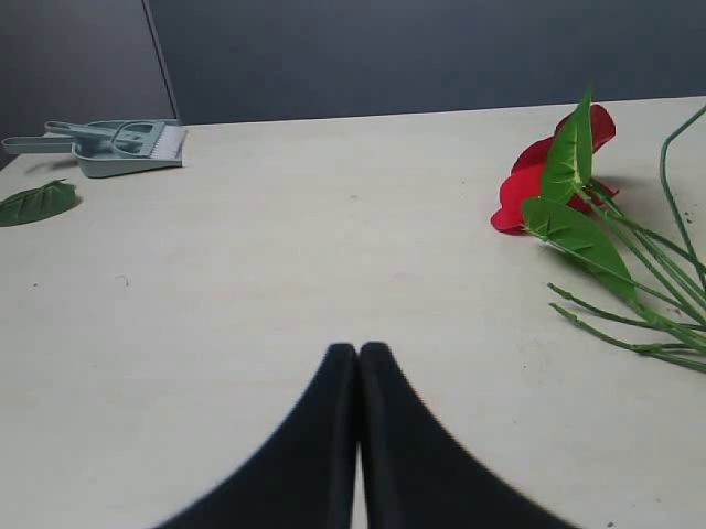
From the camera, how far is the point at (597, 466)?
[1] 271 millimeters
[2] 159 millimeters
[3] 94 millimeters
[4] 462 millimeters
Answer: 1
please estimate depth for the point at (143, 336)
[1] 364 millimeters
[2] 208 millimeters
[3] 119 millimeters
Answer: 1
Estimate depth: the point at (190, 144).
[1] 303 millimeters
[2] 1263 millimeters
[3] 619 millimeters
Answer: 3
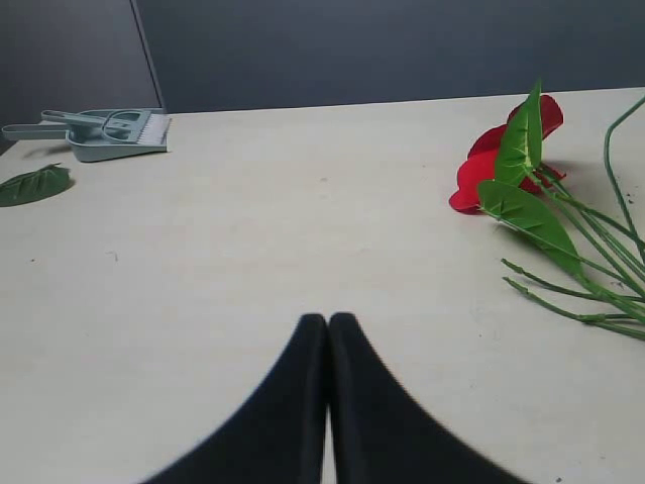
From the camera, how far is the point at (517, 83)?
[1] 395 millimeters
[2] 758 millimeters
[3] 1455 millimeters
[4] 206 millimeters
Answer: 2
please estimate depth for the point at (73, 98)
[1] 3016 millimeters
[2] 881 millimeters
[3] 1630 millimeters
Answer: 2
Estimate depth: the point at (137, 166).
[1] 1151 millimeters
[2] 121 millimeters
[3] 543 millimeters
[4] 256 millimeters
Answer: 3
